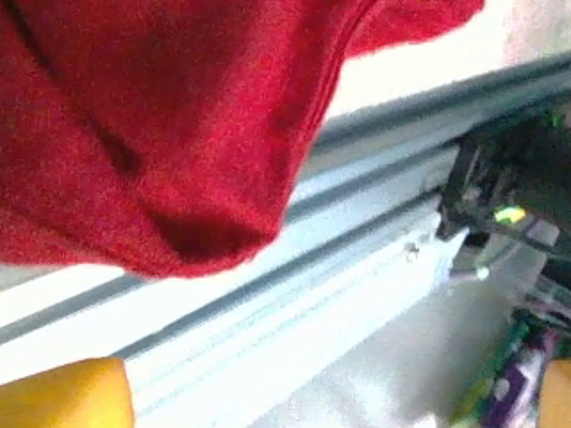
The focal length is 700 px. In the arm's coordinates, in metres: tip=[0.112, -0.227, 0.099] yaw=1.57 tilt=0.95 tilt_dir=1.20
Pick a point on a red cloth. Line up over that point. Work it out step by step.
Red cloth: at (43, 111)
Spot straight below the gripper: (126, 243)
Offset right in the image ≈ 0.000 m
Offset up in the image ≈ 0.023 m
Image right, in the arm's axes = (cos(yaw), sin(yaw)) = (cos(1.57), sin(1.57)) = (0.001, 1.000)
Image up, in the arm's axes = (-sin(yaw), cos(yaw)) = (-1.000, 0.001)
Move = offset right × image right + offset up × image up = 0.000 × (0.001, 1.000) + 0.023 × (-1.000, 0.001) = (-0.023, 0.000) m
New position = tip + move = (0.112, -0.227) + (-0.023, 0.000) = (0.089, -0.227) m
Distance to move = √((-0.023)² + 0.000²) = 0.023 m
Lined up before moving (within 0.02 m)? 0.023 ≥ 0.02, so no
